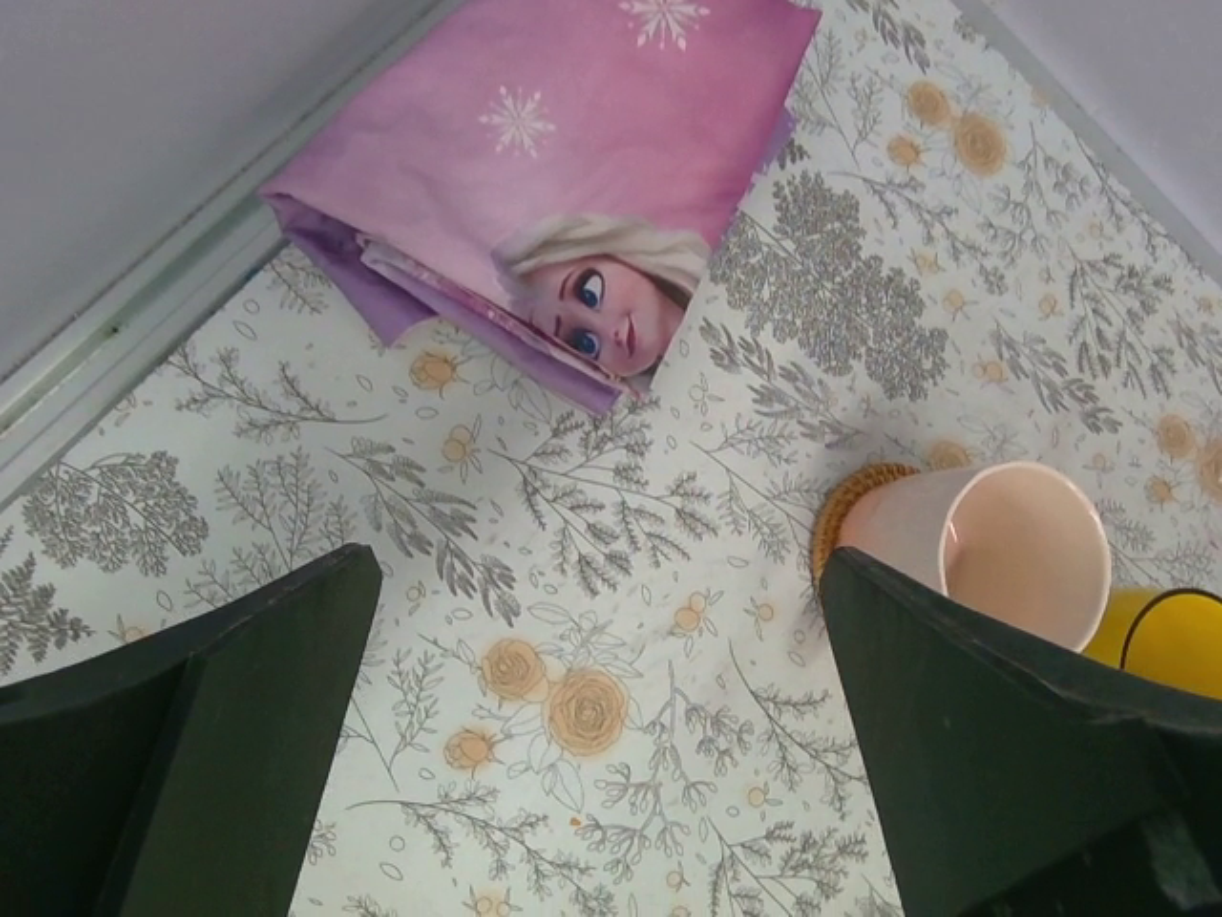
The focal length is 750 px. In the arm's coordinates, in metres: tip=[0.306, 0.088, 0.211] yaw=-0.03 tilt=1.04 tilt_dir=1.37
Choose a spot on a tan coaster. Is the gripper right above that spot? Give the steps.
Tan coaster: at (850, 495)
Spot straight below the gripper: (484, 570)
Gap right in the image ≈ 0.188 m
Gap up in the image ≈ 0.039 m
Image right, in the arm's axes = (cos(yaw), sin(yaw)) = (cos(-0.03), sin(-0.03)) = (1.000, -0.030)
Image up, in the arm's axes = (-sin(yaw), cos(yaw)) = (0.030, 1.000)
Move = gap right × image right + gap up × image up = 0.188 × (1.000, -0.030) + 0.039 × (0.030, 1.000) = (0.189, 0.033) m
Target = tip + move = (0.306, 0.088) + (0.189, 0.033) = (0.495, 0.121) m
Length of the move = √(0.189² + 0.033²) = 0.192 m
Lined up (within 0.02 m)? 0.192 ≥ 0.02, so no
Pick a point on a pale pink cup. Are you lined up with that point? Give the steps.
Pale pink cup: at (993, 556)
Spot straight below the gripper: (484, 570)
Gap right in the image ≈ 0.253 m
Gap up in the image ≈ 0.007 m
Image right, in the arm's axes = (cos(yaw), sin(yaw)) = (cos(-0.03), sin(-0.03)) = (1.000, -0.030)
Image up, in the arm's axes = (-sin(yaw), cos(yaw)) = (0.030, 1.000)
Move = gap right × image right + gap up × image up = 0.253 × (1.000, -0.030) + 0.007 × (0.030, 1.000) = (0.253, -0.001) m
Target = tip + move = (0.306, 0.088) + (0.253, -0.001) = (0.559, 0.087) m
Length of the move = √(0.253² + (-0.001)²) = 0.253 m
Lined up (within 0.02 m)? 0.253 ≥ 0.02, so no
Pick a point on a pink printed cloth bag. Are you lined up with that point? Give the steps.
Pink printed cloth bag: at (556, 153)
Spot straight below the gripper: (484, 570)
Gap right in the image ≈ 0.025 m
Gap up in the image ≈ 0.191 m
Image right, in the arm's axes = (cos(yaw), sin(yaw)) = (cos(-0.03), sin(-0.03)) = (1.000, -0.030)
Image up, in the arm's axes = (-sin(yaw), cos(yaw)) = (0.030, 1.000)
Move = gap right × image right + gap up × image up = 0.025 × (1.000, -0.030) + 0.191 × (0.030, 1.000) = (0.031, 0.190) m
Target = tip + move = (0.306, 0.088) + (0.031, 0.190) = (0.337, 0.278) m
Length of the move = √(0.031² + 0.190²) = 0.193 m
Lined up (within 0.02 m)? 0.193 ≥ 0.02, so no
